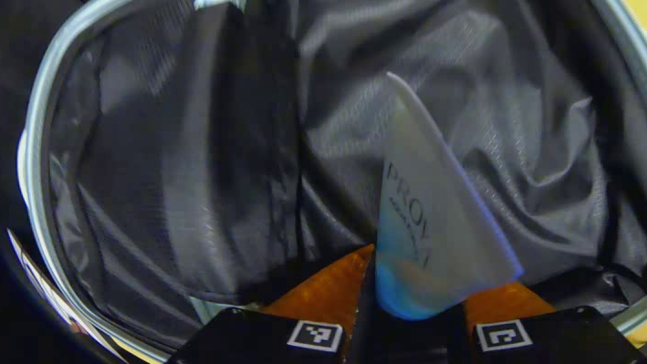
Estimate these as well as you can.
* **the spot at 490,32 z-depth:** 136 mm
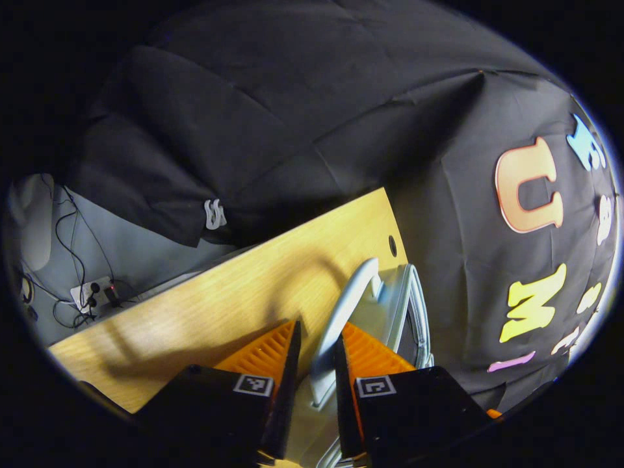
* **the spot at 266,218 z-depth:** 675 mm
